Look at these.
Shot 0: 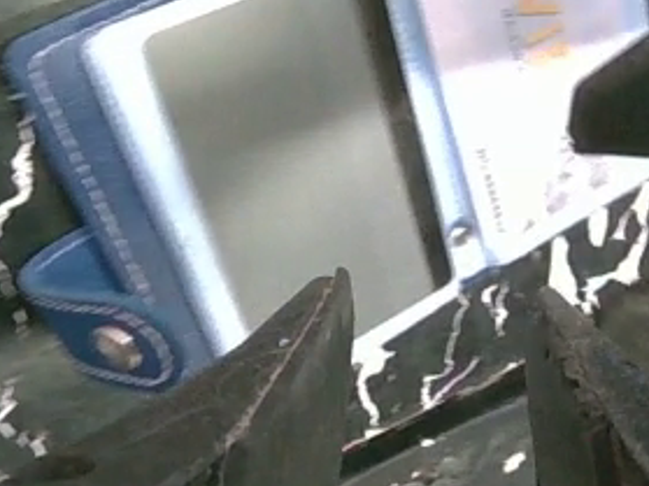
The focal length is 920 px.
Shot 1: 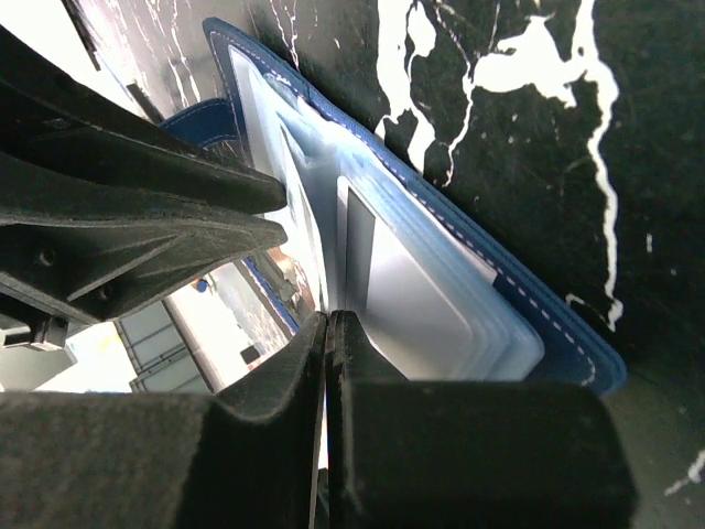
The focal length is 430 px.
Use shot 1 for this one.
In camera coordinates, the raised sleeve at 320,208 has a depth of 12.7 cm.
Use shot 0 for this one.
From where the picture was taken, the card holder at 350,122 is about 20.1 cm away.
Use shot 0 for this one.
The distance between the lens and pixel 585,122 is 17.4 cm.
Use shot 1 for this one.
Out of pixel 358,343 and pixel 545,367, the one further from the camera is pixel 358,343.
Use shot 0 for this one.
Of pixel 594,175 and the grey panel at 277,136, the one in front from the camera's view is the grey panel at 277,136.
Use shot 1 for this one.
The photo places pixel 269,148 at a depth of 16.0 cm.
